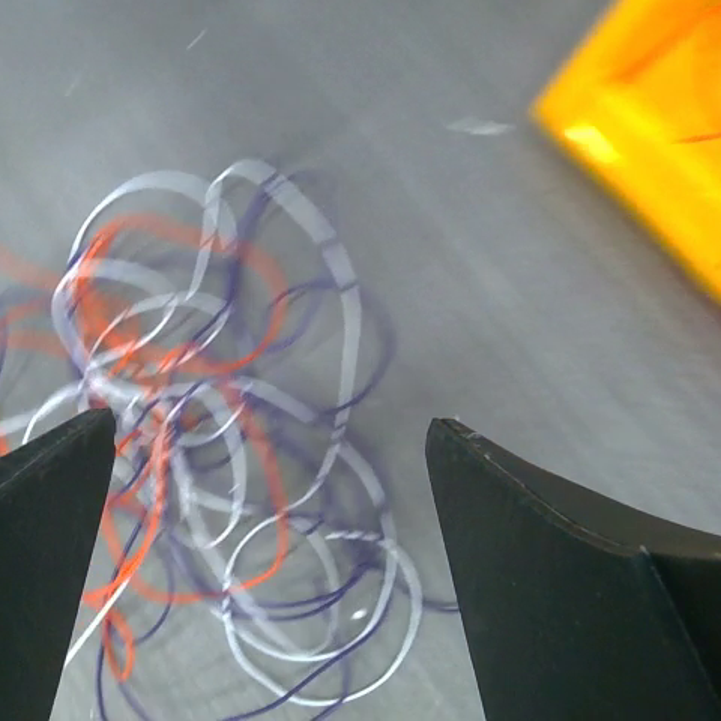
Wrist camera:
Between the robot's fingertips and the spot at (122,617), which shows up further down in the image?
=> In the image, the spot at (122,617) appears further down.
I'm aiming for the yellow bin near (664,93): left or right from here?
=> right
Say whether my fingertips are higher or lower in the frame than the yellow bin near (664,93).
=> In the frame, the fingertips appear lower than the yellow bin near (664,93).
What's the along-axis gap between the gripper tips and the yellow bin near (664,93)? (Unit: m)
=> Something like 0.193 m.
